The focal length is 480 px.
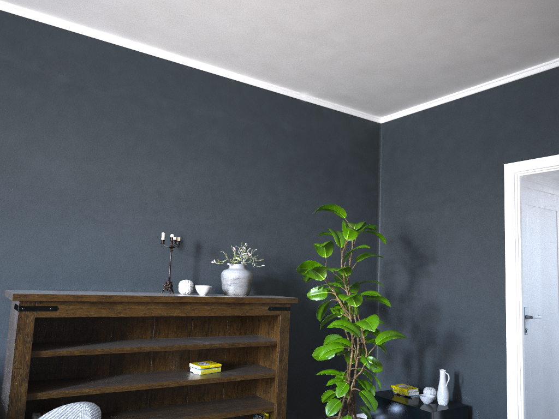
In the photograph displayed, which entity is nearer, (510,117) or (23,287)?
(23,287)

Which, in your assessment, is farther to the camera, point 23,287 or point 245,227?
point 245,227

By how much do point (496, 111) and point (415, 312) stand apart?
1.87 metres

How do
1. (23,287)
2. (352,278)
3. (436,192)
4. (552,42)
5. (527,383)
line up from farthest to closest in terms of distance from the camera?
(352,278)
(436,192)
(527,383)
(552,42)
(23,287)

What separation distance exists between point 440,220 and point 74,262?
2996 mm

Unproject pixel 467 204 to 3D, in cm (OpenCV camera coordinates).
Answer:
(158, -10, 407)

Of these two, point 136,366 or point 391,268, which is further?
point 391,268

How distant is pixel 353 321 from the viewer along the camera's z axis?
181 inches

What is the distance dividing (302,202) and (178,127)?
129cm

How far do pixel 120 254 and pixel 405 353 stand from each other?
106 inches

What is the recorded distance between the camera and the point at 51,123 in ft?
10.6

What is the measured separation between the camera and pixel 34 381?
3.01 meters

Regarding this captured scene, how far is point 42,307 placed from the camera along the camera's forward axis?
8.97 ft

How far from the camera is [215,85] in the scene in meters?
3.96

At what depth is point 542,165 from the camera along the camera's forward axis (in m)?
3.54

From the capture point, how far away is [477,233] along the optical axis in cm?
396

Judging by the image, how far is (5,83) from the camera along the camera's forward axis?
3.10m

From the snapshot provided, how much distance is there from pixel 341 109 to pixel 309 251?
144 cm

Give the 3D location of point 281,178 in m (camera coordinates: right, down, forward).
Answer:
(0.02, -0.34, 4.26)

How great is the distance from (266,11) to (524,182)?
241 cm

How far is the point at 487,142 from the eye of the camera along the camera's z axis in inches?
157

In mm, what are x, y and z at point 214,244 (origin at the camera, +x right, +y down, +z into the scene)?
(-517, 218, 3838)

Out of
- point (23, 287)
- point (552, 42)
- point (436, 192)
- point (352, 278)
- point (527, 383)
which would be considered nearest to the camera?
point (23, 287)
